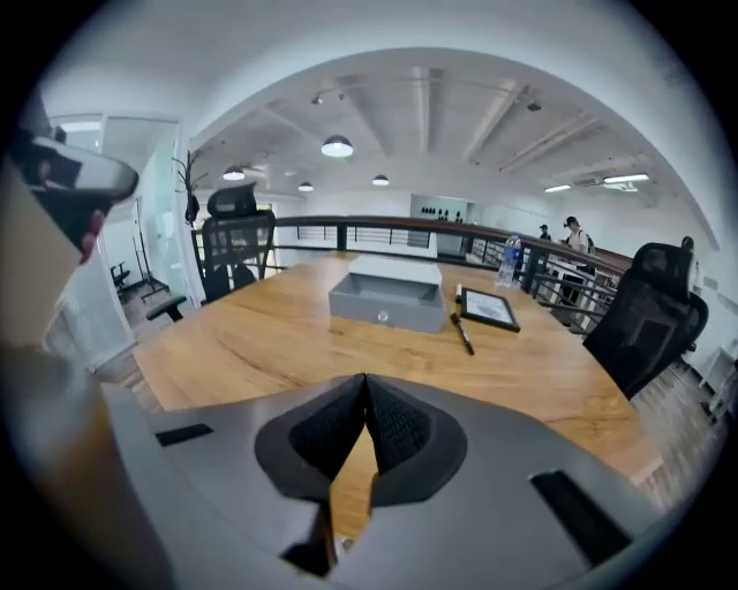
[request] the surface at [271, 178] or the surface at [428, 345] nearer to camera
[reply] The surface at [428, 345]
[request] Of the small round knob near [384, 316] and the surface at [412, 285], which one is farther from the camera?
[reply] The surface at [412, 285]
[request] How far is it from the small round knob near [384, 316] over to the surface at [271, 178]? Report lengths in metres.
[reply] 6.003 m
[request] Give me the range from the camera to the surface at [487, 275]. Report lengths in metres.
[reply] 0.778 m
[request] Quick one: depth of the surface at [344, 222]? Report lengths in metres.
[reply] 1.090 m
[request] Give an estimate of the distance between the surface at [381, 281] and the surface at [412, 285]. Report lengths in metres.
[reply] 0.083 m
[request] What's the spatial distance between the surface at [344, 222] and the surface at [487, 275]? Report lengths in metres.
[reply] 0.899 m
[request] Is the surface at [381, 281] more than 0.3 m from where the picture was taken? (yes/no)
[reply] Yes
